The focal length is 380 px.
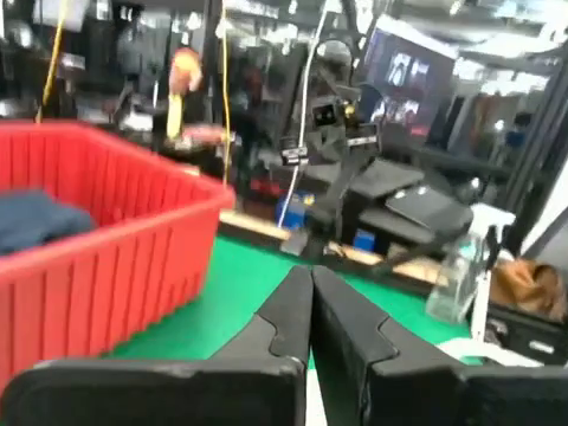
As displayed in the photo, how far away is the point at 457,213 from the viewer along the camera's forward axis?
1354 millimetres

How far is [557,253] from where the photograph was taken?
1.454m

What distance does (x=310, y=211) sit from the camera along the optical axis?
3.109 feet

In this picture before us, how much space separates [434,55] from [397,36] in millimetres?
226

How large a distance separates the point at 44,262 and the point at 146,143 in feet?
6.745

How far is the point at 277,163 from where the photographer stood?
4.485ft

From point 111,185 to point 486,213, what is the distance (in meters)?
0.761

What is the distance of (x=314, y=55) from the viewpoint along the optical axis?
1342 millimetres

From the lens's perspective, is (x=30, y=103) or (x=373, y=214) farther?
(x=30, y=103)

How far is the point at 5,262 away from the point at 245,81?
11.781 feet

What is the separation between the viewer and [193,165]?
233.0 centimetres

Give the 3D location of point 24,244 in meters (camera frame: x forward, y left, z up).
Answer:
(0.511, 0.363, -0.044)

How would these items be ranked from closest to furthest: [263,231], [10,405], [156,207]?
1. [10,405]
2. [156,207]
3. [263,231]

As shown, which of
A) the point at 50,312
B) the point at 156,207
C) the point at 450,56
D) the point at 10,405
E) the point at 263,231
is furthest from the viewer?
the point at 450,56

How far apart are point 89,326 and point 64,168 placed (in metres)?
0.472

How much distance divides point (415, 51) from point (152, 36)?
123.93 inches

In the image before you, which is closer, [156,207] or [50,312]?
[50,312]

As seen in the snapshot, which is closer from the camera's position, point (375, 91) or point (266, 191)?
point (375, 91)

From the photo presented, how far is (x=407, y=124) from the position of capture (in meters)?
1.483

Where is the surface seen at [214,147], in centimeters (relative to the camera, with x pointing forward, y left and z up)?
(250.0, 45.8, 43.1)

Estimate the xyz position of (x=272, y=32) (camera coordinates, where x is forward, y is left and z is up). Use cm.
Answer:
(352.2, 10.9, 165.8)

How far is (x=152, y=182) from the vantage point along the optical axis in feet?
2.423

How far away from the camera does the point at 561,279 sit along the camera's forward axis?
1.345 metres
